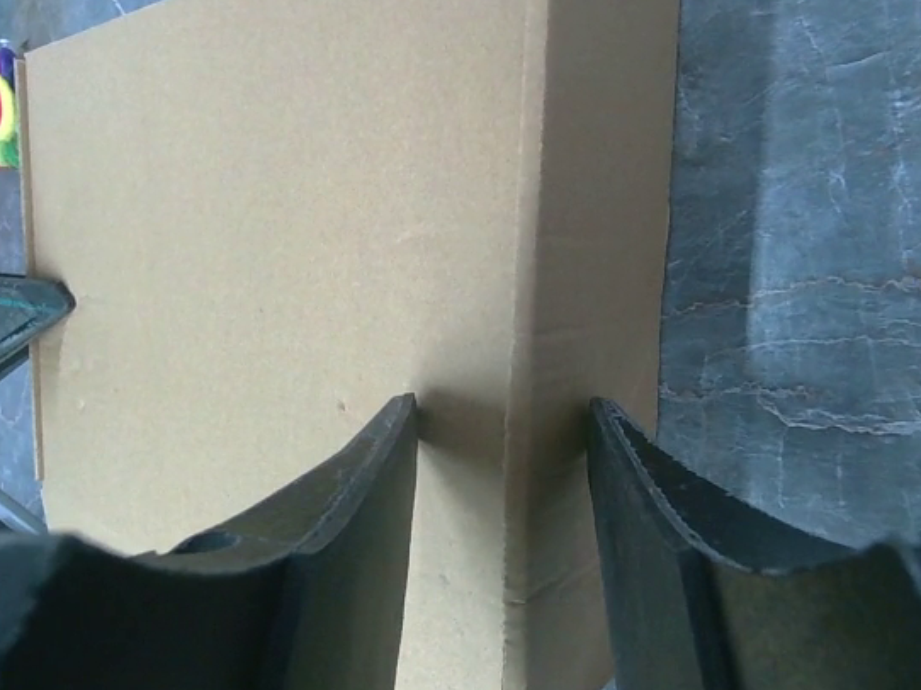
left or right to line up w/ the paper box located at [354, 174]?
=> The paper box? left.
If the end effector travels 24 mm straight along where it's pointed, does it stop short of the paper box?
=> yes
